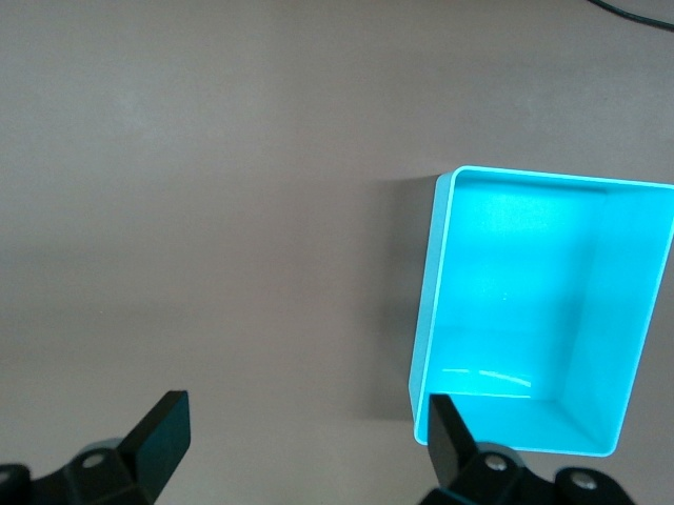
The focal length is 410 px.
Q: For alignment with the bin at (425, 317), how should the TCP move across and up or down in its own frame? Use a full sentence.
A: The in-plane displacement from the gripper axis to the bin at (425, 317) amounts to 4.5 inches to the right and 2.0 inches down.
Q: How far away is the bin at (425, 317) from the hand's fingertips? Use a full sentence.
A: The Euclidean distance from the gripper fingertips to the bin at (425, 317) is 13.2 inches.
